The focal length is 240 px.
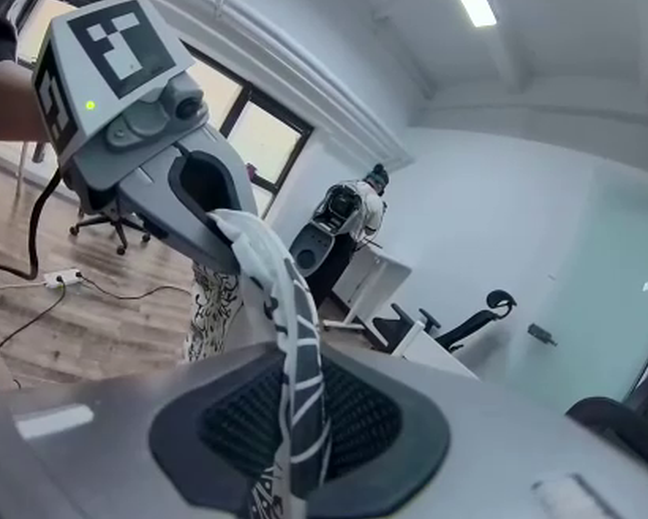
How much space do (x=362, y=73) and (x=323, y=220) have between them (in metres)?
1.840

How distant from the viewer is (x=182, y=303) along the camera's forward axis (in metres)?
1.515

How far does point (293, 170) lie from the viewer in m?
2.740

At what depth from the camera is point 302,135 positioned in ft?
8.647

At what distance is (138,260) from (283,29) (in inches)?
97.50

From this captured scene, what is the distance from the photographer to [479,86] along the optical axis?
2.168 m

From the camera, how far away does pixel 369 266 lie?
2.464 metres

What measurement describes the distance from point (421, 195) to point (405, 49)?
189.0 cm

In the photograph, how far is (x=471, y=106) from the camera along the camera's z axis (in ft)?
7.271

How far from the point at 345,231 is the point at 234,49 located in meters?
2.008

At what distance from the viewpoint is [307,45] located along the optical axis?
1.812 m

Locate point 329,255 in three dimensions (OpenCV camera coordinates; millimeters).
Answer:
(48, -32, 2013)

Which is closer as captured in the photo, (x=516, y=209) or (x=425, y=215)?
(x=516, y=209)

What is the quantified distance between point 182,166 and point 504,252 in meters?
2.294

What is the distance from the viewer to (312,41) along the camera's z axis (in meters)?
1.810

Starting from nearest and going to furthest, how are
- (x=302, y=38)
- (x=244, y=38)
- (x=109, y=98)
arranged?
(x=109, y=98) < (x=244, y=38) < (x=302, y=38)

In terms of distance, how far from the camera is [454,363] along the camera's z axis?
633 millimetres

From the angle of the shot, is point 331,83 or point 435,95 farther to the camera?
point 435,95

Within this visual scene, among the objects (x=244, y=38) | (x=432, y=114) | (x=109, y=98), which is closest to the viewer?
(x=109, y=98)

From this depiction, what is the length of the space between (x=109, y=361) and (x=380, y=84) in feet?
11.292

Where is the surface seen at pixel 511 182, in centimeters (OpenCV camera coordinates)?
(171.8, -64.4, 179.5)

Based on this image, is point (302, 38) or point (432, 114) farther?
point (432, 114)

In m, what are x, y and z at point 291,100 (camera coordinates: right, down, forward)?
(-0.337, -1.710, 2.208)
